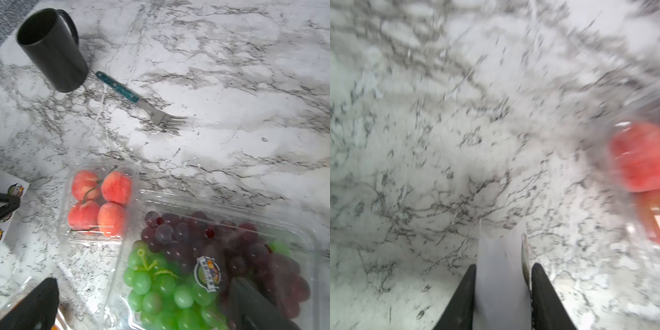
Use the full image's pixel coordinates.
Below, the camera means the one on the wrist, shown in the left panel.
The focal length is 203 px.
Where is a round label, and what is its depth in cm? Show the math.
Pixel: (207, 272)
Edges: (194, 274), (221, 274)
Apparent size = 221 − 194 = 27 px
Real size ≈ 2.2 cm
Depth = focal length × real size ÷ apparent size = 203 × 2.2 ÷ 27 = 16.5 cm
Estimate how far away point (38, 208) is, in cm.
32.5
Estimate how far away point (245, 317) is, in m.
0.090
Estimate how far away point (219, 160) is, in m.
0.279
